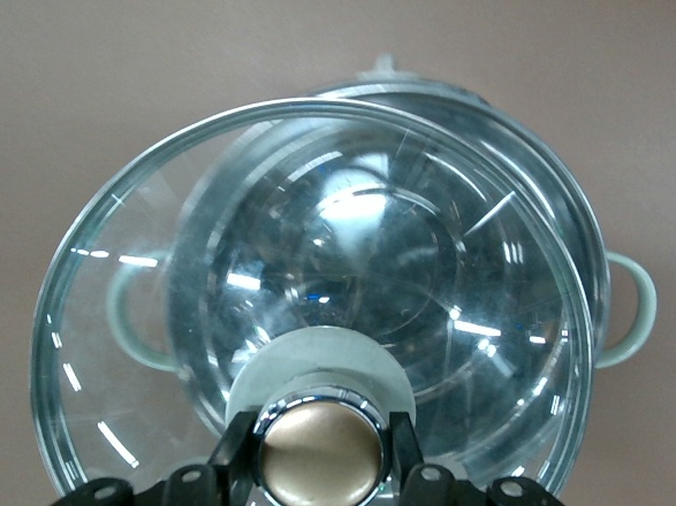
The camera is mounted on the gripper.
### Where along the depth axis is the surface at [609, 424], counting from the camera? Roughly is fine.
Roughly 39 cm from the viewpoint.

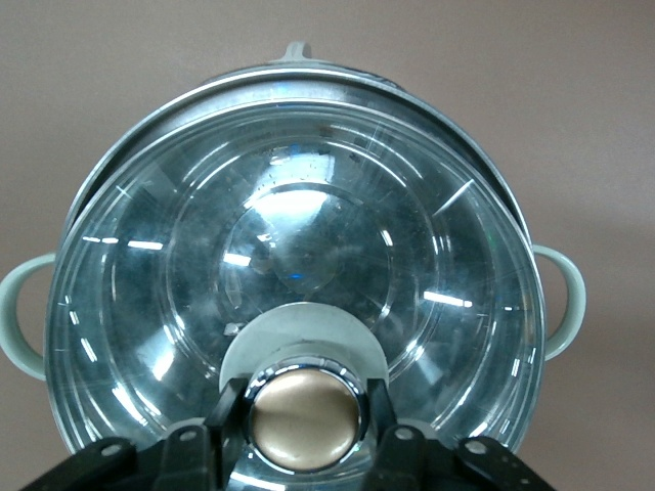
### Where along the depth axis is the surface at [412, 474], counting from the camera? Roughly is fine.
Roughly 9 cm from the viewpoint.

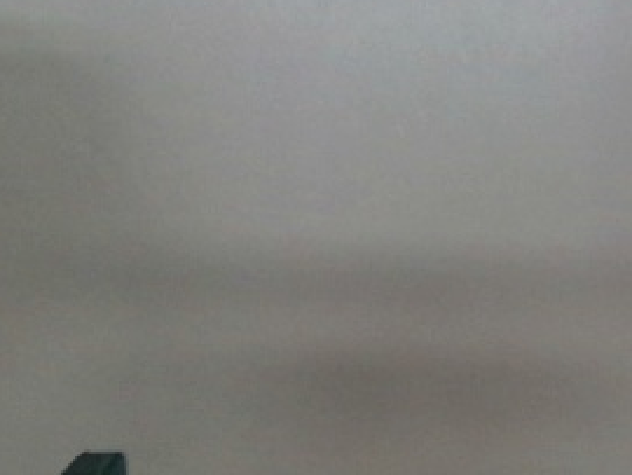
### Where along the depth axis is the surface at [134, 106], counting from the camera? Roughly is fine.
Roughly 61 cm from the viewpoint.

